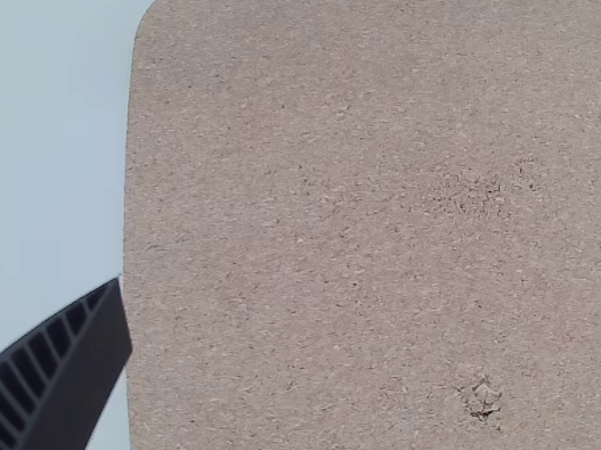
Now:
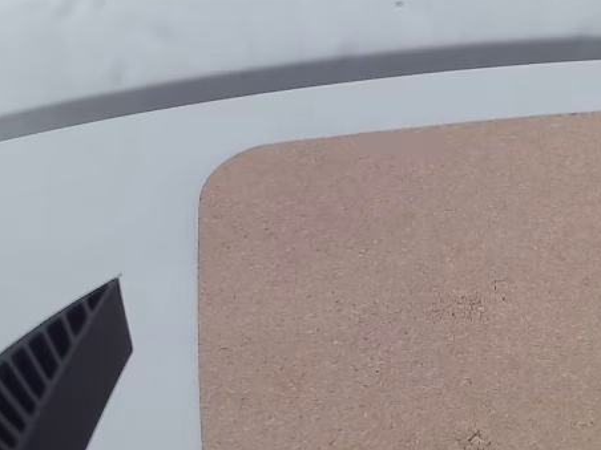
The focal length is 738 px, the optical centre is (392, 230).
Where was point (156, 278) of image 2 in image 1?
[77, 147]
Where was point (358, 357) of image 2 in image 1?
[330, 263]
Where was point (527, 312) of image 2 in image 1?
[561, 208]
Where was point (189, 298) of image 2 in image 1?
[115, 173]
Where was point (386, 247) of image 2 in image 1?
[375, 104]
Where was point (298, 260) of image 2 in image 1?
[256, 120]
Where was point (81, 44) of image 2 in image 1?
out of view
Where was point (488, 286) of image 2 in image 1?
[512, 166]
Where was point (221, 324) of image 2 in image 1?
[153, 211]
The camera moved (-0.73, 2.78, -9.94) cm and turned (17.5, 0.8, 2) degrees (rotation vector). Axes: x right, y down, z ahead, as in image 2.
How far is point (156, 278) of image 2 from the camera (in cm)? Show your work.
In image 1: (77, 147)
Lens distortion: too large to triangulate
Depth ≈ 36.0 cm
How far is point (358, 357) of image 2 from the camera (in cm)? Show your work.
In image 1: (330, 263)
Lens distortion: small
Corrected for the turn = (330, 263) rotated by (-17.5, -0.8, -2) degrees = (321, 502)
Disparity in y = 502 − 357 = 145 px
Pixels from centre = 502 − 230 = 272 px
Depth = (focal length × move down − pixels from centre × move ahead) ÷ disparity = (738 × 2.78 − 272 × (-9.94)) ÷ 145 = (2051.64 − (-2703.68)) ÷ 145 = 4755.32 ÷ 145 = 32.8 cm
